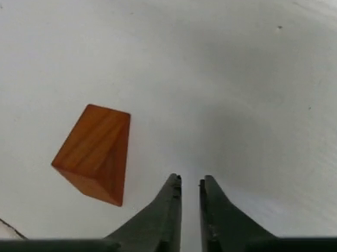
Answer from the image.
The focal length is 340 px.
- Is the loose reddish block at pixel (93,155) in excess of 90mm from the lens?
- yes
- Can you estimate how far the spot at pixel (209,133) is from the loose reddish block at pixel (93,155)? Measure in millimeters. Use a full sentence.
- Between the loose reddish block at pixel (93,155) and the spot at pixel (209,133), the distance is 62mm.
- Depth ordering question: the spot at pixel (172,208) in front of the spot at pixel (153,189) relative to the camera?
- yes
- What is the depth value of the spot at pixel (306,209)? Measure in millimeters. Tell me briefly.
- The depth of the spot at pixel (306,209) is 159mm.
